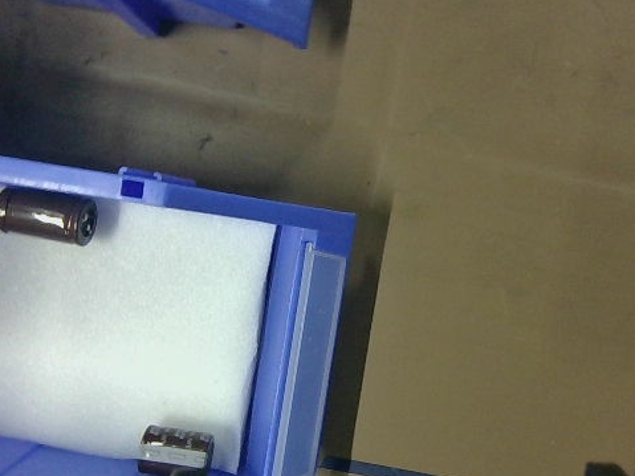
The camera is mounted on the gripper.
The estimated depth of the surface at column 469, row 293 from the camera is 42.5cm.
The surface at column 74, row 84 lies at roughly 42.8cm from the camera.
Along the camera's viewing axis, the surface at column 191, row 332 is 40.8cm out.
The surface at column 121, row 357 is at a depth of 41.0cm.
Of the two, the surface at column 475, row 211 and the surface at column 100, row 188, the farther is the surface at column 475, row 211.
